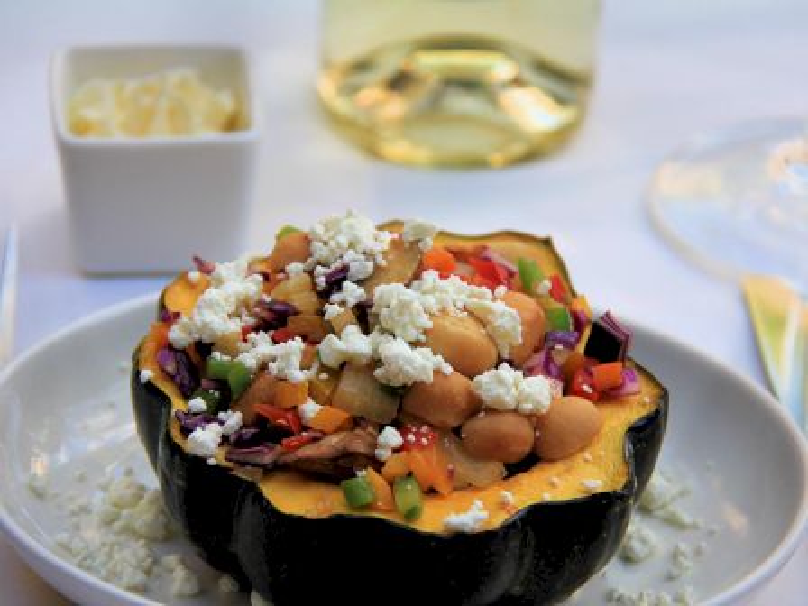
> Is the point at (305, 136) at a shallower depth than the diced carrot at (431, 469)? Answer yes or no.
No
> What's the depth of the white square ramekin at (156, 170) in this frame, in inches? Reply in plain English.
Seen from the camera, the white square ramekin at (156, 170) lies at a depth of 29.5 inches.
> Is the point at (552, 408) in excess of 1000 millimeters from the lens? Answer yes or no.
No
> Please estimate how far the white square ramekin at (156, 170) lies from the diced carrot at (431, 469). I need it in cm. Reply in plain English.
The direct distance between the white square ramekin at (156, 170) and the diced carrot at (431, 469) works out to 22.6 centimeters.
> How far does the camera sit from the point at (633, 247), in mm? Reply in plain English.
In camera coordinates, the point at (633, 247) has a depth of 801 millimeters.
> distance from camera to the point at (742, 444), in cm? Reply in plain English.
The point at (742, 444) has a depth from the camera of 63.3 centimeters.
